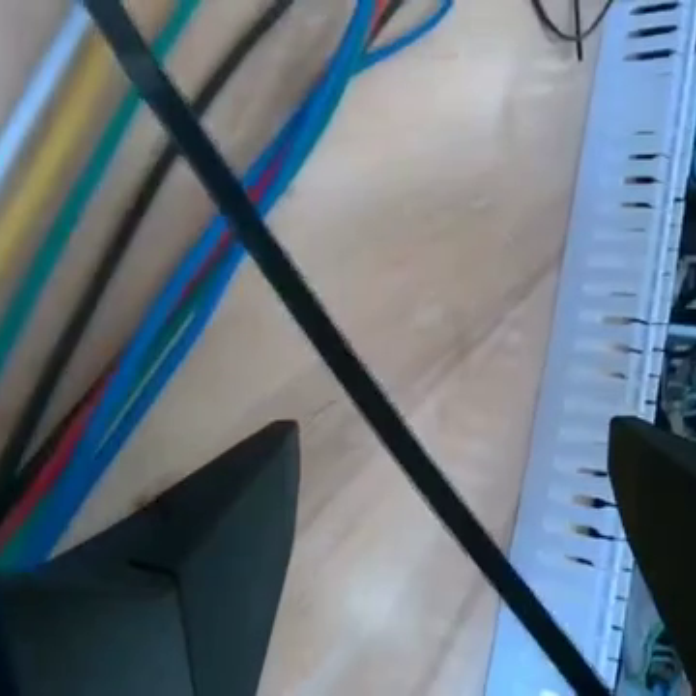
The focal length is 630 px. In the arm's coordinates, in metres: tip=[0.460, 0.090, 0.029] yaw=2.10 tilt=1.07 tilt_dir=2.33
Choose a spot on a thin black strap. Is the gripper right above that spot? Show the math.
Thin black strap: pixel (142, 66)
Going straight down, the gripper lands at: (282, 420)
Error right in the image ≈ -0.033 m
Error up in the image ≈ 0.061 m
Image right, in the arm's axes = (cos(yaw), sin(yaw)) = (cos(2.10), sin(2.10)) = (-0.505, 0.863)
Image up, in the arm's axes = (-sin(yaw), cos(yaw)) = (-0.863, -0.505)
Move = error right · image right + error up · image up = -0.033 · (-0.505, 0.863) + 0.061 · (-0.863, -0.505) = (-0.036, -0.059) m
Target = tip + move = (0.460, 0.090) + (-0.036, -0.059) = (0.424, 0.031) m
Distance to move = √((-0.036)² + (-0.059)²) = 0.069 m
Lined up (within 0.02 m)? 0.069 ≥ 0.02, so no
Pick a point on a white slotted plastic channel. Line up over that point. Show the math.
White slotted plastic channel: pixel (619, 267)
Going straight down, the gripper lands at: (282, 420)
Error right in the image ≈ 0.215 m
Error up in the image ≈ 0.026 m
Image right, in the arm's axes = (cos(yaw), sin(yaw)) = (cos(2.10), sin(2.10)) = (-0.505, 0.863)
Image up, in the arm's axes = (-sin(yaw), cos(yaw)) = (-0.863, -0.505)
Move = error right · image right + error up · image up = 0.215 · (-0.505, 0.863) + 0.026 · (-0.863, -0.505) = (-0.131, 0.172) m
Target = tip + move = (0.460, 0.090) + (-0.131, 0.172) = (0.329, 0.262) m
Distance to move = √((-0.131)² + 0.172²) = 0.216 m
Already lined up (within 0.02 m)? 0.216 ≥ 0.02, so no
